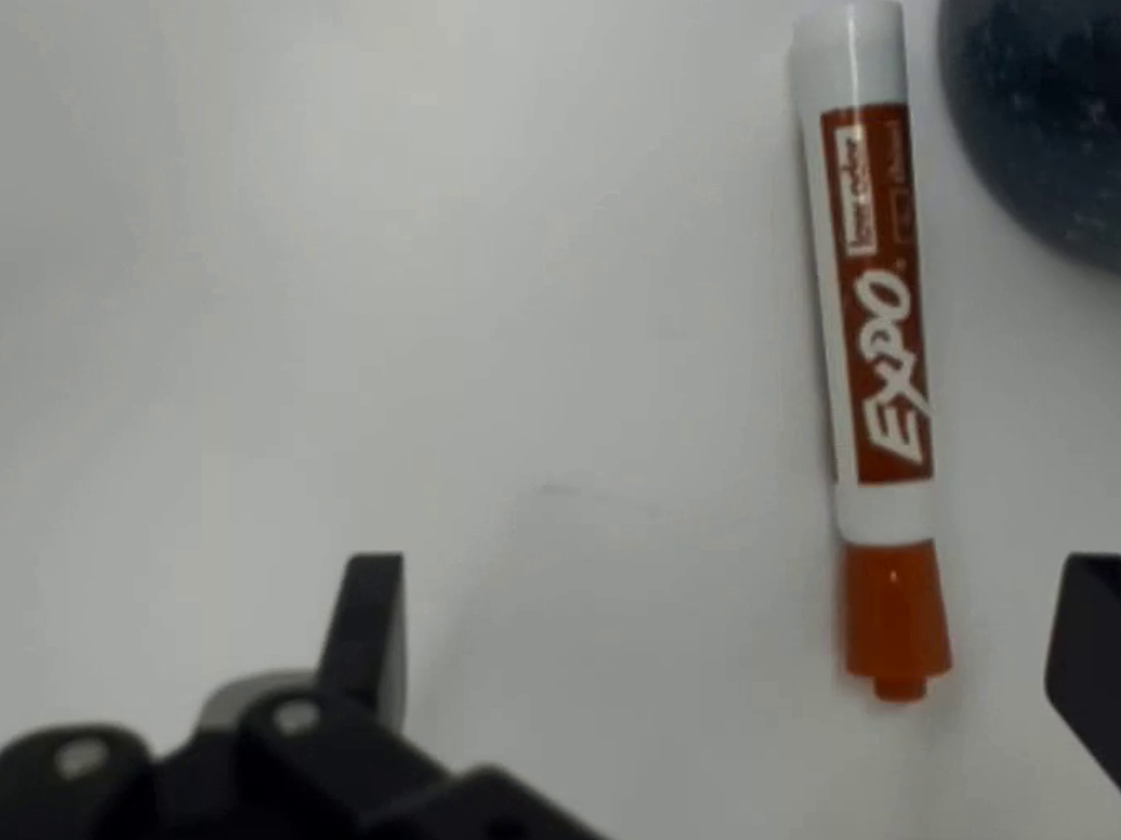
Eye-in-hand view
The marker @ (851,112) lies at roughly 21 cm from the camera.
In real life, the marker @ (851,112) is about 12 cm long.
